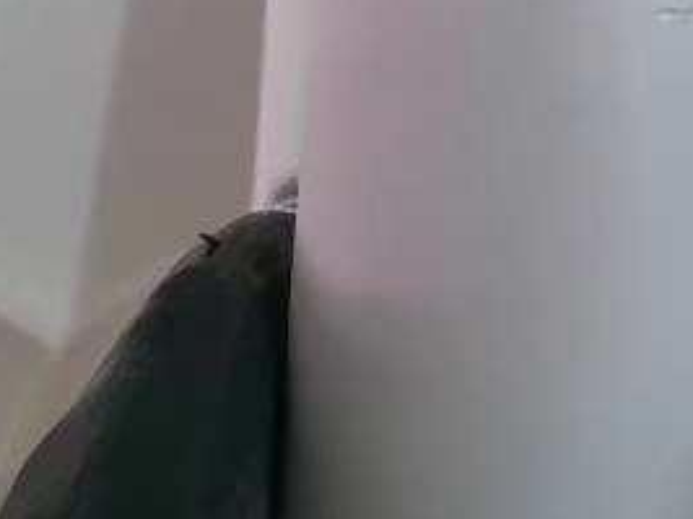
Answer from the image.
Prompt: From this vantage point, how far off is the leg at (533, 105)?
Response: It's 66mm away.

Prompt: How far back from the lens is point (546, 359)?
Response: Looks like 66mm.

Prompt: Range to point (471, 310)?
Response: I'd say 67mm.

Prompt: If I'm looking through this camera, how far away is point (517, 198)?
Response: 66mm, roughly.

Prompt: Need depth of point (585, 411) from the camera.
Response: Roughly 65mm.

Prompt: How far from point (447, 499) is the leg at (533, 105)?
Response: roughly 25mm

Prompt: Can you tell how far point (561, 437) is from the camera?
Response: Roughly 65mm from the viewpoint.

Prompt: What's the camera's distance to point (447, 499)?
Response: Its depth is about 67mm.

